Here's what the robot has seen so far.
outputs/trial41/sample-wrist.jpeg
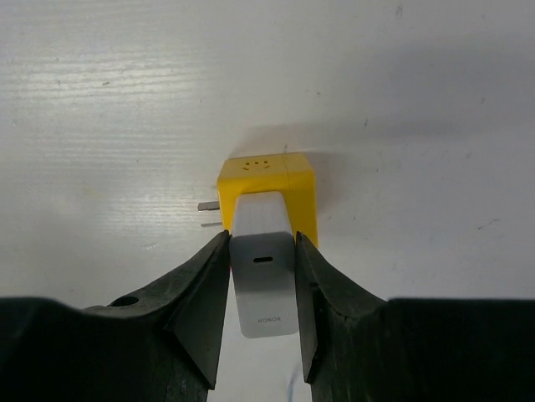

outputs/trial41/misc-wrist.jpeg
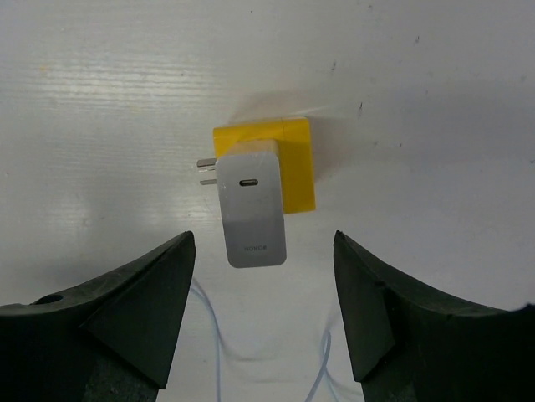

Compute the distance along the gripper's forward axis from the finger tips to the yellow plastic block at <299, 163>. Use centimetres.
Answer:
6.3 cm
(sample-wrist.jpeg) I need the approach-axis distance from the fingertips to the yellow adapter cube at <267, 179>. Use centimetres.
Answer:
5.0 cm
